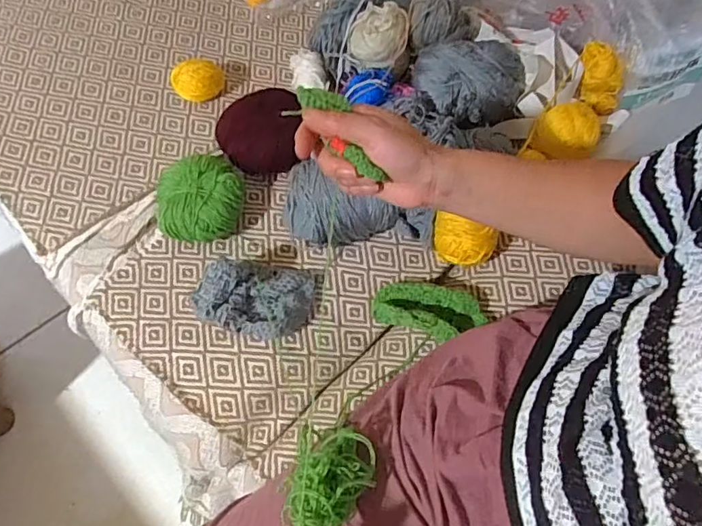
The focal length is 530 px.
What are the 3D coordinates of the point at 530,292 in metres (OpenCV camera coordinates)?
(0.192, 0.032, 0.555)

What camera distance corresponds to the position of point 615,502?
316mm

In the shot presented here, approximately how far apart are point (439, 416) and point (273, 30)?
0.571 meters

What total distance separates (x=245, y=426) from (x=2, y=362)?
0.636 metres

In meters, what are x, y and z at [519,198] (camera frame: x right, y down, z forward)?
(0.132, -0.051, 0.406)

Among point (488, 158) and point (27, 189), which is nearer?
point (488, 158)

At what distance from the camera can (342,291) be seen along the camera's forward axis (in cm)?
57.1

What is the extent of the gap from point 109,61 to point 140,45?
0.149 ft

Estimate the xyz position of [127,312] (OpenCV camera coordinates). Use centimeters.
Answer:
(-22.8, 5.1, 55.7)

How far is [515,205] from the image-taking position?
409 mm

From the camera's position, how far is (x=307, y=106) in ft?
1.286

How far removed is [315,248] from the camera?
23.10 inches

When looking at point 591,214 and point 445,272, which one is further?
point 445,272

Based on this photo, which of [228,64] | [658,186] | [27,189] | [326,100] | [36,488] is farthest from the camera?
[36,488]

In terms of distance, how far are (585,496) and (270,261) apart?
378 millimetres

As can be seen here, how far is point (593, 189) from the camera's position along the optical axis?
0.402m

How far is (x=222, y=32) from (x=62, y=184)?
29.2cm

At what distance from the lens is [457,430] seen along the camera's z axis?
417mm

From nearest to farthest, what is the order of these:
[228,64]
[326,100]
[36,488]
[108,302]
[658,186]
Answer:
1. [658,186]
2. [326,100]
3. [108,302]
4. [228,64]
5. [36,488]

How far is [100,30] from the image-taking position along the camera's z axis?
2.369 ft

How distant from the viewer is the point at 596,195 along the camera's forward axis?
0.402m

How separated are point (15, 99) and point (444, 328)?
23.18 inches
